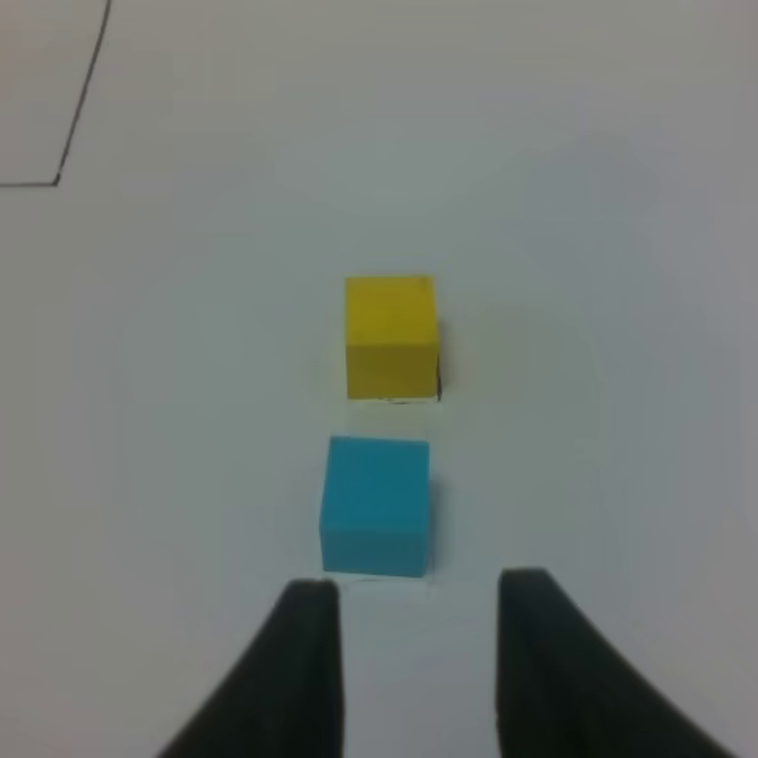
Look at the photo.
Taking depth into account, the yellow cube at <392, 335> and the blue cube at <376, 504> are 0.084 m apart.
A gripper closing on the yellow cube at <392, 335> needs an opening of about 0.040 m.
